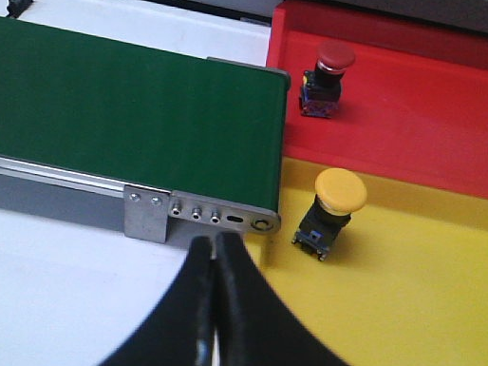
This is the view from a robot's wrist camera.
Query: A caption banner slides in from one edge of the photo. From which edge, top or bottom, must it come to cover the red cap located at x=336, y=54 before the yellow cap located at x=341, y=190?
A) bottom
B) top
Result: B
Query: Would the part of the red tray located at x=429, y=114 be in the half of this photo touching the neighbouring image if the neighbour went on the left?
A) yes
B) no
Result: B
